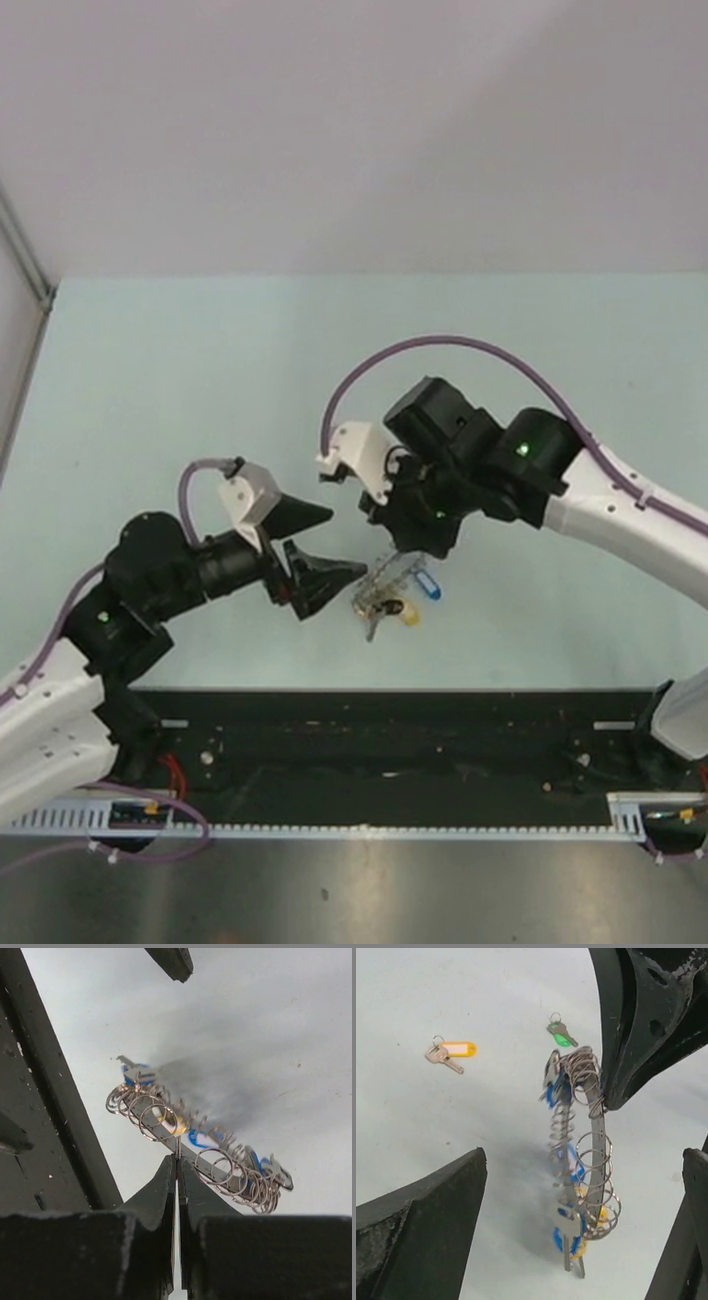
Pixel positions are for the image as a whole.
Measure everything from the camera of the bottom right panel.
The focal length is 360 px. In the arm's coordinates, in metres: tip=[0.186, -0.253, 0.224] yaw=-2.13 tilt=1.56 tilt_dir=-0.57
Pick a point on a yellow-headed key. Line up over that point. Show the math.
Yellow-headed key: at (454, 1051)
Spot straight below the gripper: (536, 1288)
Offset right in the image ~ -0.127 m
Offset up in the image ~ 0.271 m
Image right, in the arm's axes = (cos(yaw), sin(yaw)) = (cos(-2.13), sin(-2.13)) = (-0.531, -0.848)
Image up, in the arm's axes = (-sin(yaw), cos(yaw)) = (0.848, -0.531)
Move = offset right * image right + offset up * image up = -0.127 * (-0.531, -0.848) + 0.271 * (0.848, -0.531) = (0.297, -0.036) m
Target = tip + move = (0.186, -0.253) + (0.297, -0.036) = (0.483, -0.289) m
Length of the move = sqrt(0.297**2 + (-0.036)**2) = 0.299 m
Lined up to begin with (within 0.02 m)? 0.299 >= 0.02, so no
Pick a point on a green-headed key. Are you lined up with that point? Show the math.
Green-headed key: at (559, 1033)
Spot straight below the gripper: (536, 1288)
Offset right in the image ~ 0.006 m
Offset up in the image ~ 0.338 m
Image right, in the arm's axes = (cos(yaw), sin(yaw)) = (cos(-2.13), sin(-2.13)) = (-0.531, -0.848)
Image up, in the arm's axes = (-sin(yaw), cos(yaw)) = (0.848, -0.531)
Move = offset right * image right + offset up * image up = 0.006 * (-0.531, -0.848) + 0.338 * (0.848, -0.531) = (0.283, -0.185) m
Target = tip + move = (0.186, -0.253) + (0.283, -0.185) = (0.469, -0.438) m
Length of the move = sqrt(0.283**2 + (-0.185)**2) = 0.338 m
Lined up (within 0.02 m)? 0.338 >= 0.02, so no
